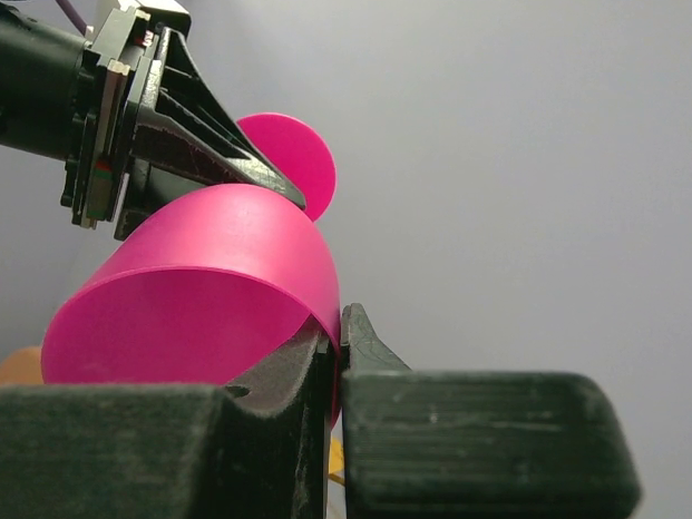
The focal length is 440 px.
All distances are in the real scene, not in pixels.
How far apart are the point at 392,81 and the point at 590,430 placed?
27.67 inches

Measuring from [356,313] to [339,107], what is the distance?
1.968 ft

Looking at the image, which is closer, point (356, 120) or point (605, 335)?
point (605, 335)

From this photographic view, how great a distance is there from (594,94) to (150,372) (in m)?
0.696

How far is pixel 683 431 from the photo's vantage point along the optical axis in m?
0.565

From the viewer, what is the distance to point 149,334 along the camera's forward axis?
161 millimetres

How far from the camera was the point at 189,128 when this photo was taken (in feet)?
0.617

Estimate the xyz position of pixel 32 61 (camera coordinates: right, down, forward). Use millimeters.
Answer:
(-127, -80, 179)

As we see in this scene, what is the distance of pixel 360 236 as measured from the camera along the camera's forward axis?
0.657m

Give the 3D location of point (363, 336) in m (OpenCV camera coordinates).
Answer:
(0.005, 0.020, 0.112)

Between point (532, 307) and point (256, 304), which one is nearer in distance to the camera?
point (256, 304)

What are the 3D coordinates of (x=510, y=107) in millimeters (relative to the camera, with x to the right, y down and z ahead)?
(246, -226, 641)

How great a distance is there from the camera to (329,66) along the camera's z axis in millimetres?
690

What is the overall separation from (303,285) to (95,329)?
75mm

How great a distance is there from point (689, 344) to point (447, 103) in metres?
0.478

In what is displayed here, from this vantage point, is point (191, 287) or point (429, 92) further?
point (429, 92)

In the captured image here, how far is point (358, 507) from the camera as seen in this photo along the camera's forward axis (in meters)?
0.029

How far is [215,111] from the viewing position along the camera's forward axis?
0.207 meters

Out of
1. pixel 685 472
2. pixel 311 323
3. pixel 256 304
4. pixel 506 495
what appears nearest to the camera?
pixel 506 495

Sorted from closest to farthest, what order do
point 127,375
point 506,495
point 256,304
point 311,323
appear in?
point 506,495, point 311,323, point 127,375, point 256,304

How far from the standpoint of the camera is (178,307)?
0.169 meters

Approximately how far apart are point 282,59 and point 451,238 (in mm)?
394

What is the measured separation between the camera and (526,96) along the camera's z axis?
25.17 inches
